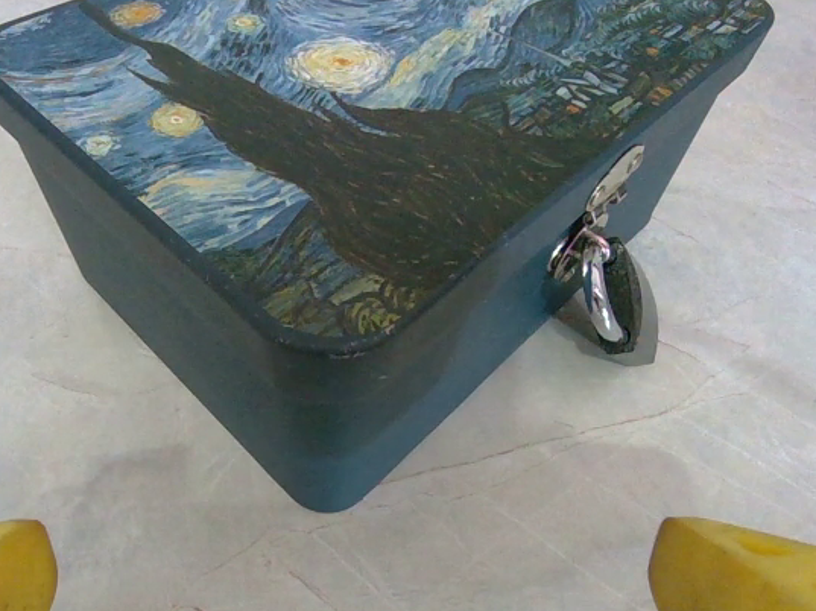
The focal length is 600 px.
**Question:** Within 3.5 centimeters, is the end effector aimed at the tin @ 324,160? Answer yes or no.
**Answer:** No.

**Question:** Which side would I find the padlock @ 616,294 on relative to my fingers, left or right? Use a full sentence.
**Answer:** Aligning the TCP with the padlock @ 616,294 requires a shift to the right.

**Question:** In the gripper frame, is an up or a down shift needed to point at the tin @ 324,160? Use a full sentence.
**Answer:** In the gripper's frame, the vertical direction toward the tin @ 324,160 is up.

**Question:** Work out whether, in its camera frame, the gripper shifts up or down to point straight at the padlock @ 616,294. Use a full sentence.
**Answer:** In this camera frame, the fingers aim at the padlock @ 616,294 once they move up.

